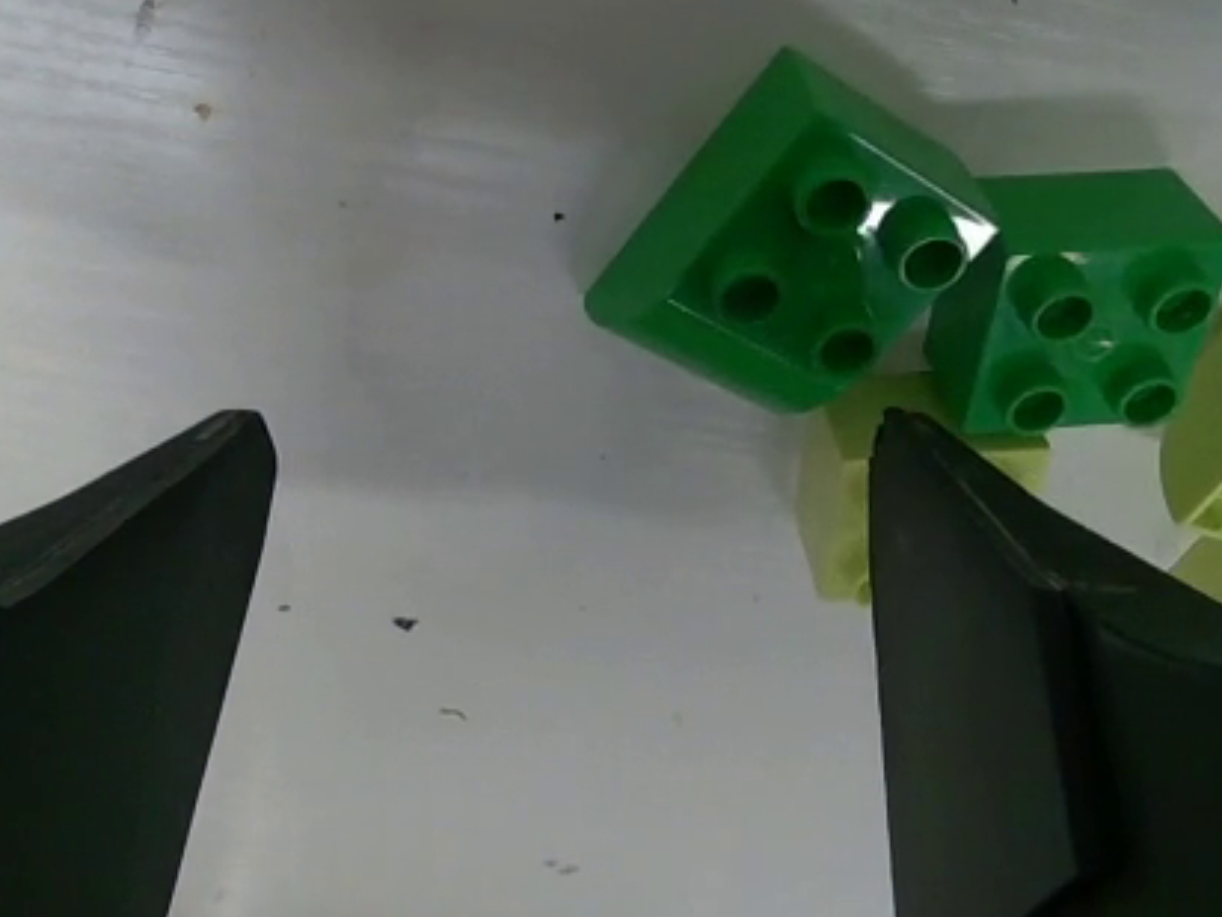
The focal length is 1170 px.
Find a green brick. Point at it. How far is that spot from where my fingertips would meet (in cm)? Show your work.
Where the fingertips would meet: at (527, 447), depth ≈ 14.9 cm
Green brick: at (817, 224), depth ≈ 13.9 cm
Ahead = object depth - fingertip depth = 13.9 - 14.9 = -1.0 cm
Right of the fingertips ≈ 3.5 cm
Down from the fingertips ≈ -2.8 cm
Straight-line distance = √(ahead² + right² + down²) = √((-1.0)² + 3.5² + (-2.8)²) = 4.6 cm
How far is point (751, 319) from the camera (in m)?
0.15
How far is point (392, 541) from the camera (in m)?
0.20
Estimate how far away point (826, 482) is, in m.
0.18
